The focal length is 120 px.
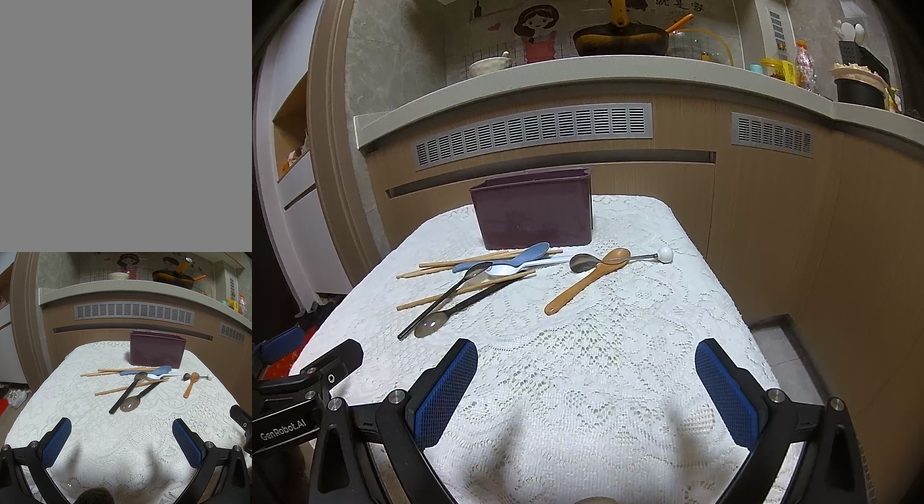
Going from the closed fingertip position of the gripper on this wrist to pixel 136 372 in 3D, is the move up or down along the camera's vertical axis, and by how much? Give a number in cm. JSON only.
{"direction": "up", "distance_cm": 5.6}

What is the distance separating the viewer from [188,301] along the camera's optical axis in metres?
0.441

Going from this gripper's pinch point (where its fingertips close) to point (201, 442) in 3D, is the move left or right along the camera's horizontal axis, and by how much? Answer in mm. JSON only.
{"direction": "right", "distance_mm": 61}

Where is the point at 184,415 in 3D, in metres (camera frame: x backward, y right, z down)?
(-0.219, 0.123, 0.078)

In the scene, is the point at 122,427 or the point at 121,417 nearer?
the point at 122,427

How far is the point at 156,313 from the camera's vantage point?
0.492 meters

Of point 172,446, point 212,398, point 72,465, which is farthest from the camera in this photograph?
point 212,398

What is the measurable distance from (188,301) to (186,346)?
245 mm

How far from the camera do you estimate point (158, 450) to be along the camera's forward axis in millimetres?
160

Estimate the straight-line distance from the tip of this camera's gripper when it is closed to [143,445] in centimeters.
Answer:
8.6

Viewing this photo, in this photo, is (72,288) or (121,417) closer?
(121,417)

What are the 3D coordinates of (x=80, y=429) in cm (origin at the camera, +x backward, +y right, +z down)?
(-18.9, -8.1, 9.2)

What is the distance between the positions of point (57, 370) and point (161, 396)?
13.46 inches

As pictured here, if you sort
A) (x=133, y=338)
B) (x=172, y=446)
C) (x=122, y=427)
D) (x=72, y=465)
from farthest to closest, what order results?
(x=133, y=338), (x=122, y=427), (x=172, y=446), (x=72, y=465)

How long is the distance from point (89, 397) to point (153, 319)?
45.9cm

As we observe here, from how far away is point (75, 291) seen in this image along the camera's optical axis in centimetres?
41.1

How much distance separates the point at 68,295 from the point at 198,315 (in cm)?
64.9

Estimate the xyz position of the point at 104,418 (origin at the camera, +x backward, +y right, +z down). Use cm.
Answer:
(-21.5, -4.1, 7.7)

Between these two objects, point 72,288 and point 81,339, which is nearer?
point 72,288

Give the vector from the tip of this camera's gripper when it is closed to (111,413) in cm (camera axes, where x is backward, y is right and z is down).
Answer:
(-9.7, -2.2, 2.9)

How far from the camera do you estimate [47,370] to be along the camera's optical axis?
595 mm

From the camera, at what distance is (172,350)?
1.190 ft

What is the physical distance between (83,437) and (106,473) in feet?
0.240

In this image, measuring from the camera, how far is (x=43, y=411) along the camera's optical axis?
0.209m

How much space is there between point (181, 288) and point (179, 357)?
0.350m

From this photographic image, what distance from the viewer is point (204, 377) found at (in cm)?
35.4

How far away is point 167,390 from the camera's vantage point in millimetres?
294
